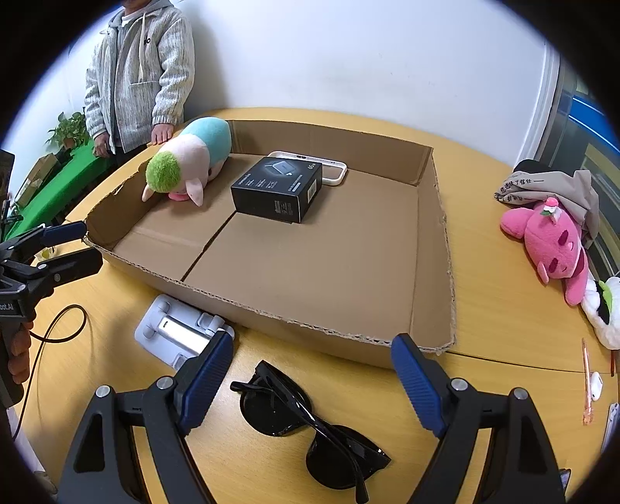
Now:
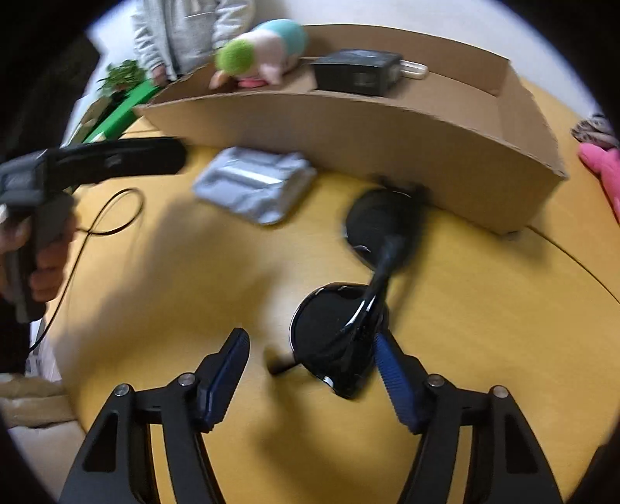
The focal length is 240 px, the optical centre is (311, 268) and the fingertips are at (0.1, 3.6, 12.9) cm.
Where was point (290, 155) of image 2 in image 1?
[211, 318]
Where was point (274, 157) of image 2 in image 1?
[199, 316]
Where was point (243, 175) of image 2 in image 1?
[175, 339]
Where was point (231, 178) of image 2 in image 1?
[166, 337]
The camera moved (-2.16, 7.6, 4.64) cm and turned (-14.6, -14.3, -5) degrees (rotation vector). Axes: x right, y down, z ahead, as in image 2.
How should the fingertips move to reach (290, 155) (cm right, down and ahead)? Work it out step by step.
In image 1: (211, 318)
Lens distortion: too large to triangulate
Depth ≈ 17.6 cm
Right of the camera ≈ -1.7 cm
Down from the camera ≈ -9.1 cm
Offset = (right, down, depth) - fingertips = (-1.7, -9.1, 17.6) - (0.1, 3.6, 12.9) = (-1.8, -12.7, 4.7) cm
Between the fingers? no
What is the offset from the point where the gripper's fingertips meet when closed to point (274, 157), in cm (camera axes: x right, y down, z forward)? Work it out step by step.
In image 1: (199, 316)
Lens distortion: too large to triangulate
Depth ≈ 18.0 cm
Right of the camera ≈ -3.0 cm
Down from the camera ≈ -9.1 cm
Offset = (right, down, depth) - fingertips = (-3.0, -9.1, 18.0) - (0.1, 3.6, 12.9) = (-3.1, -12.7, 5.1) cm
Between the fingers? no
